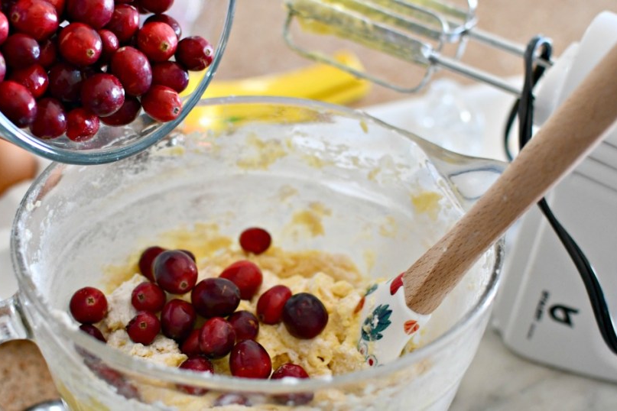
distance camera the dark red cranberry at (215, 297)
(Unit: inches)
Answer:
20.1 in or so.
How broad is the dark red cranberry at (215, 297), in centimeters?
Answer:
1.7 cm
